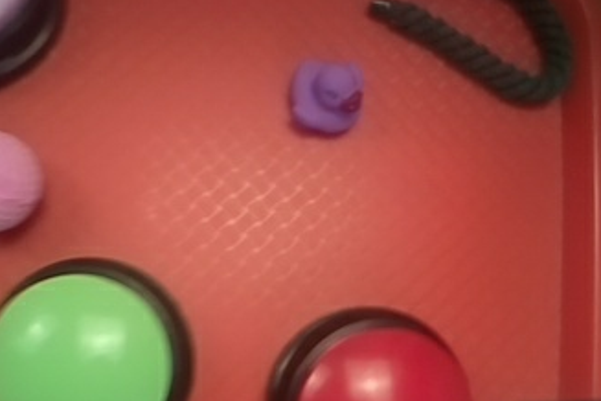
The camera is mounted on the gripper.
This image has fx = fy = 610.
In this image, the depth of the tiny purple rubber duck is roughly 0.256 m.
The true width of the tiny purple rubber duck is 0.030 m.
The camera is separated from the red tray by 0.279 m.
